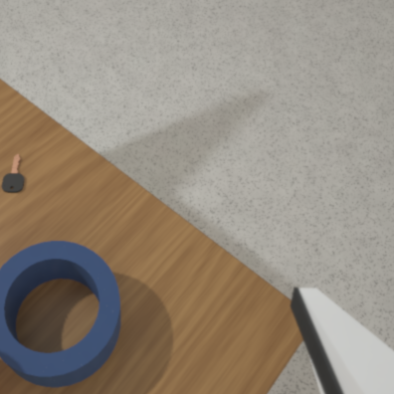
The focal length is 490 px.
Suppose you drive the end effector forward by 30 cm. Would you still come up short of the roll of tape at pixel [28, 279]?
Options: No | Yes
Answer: No
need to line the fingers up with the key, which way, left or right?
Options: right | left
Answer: left
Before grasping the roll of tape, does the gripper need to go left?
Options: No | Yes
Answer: Yes
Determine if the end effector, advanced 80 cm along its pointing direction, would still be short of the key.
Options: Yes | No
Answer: No
